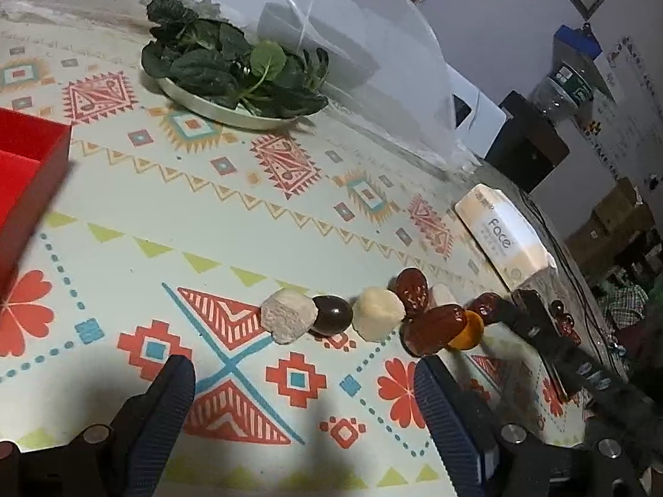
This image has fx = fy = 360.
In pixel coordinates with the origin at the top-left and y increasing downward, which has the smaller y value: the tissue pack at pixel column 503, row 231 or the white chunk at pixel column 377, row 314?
the tissue pack

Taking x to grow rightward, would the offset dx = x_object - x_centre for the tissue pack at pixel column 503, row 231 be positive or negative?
positive

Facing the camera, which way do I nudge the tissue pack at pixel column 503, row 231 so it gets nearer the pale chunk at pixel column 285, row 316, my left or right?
right

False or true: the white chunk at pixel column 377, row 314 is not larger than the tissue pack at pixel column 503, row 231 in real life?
true

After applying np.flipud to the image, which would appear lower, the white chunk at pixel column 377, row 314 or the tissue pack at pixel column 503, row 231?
the tissue pack

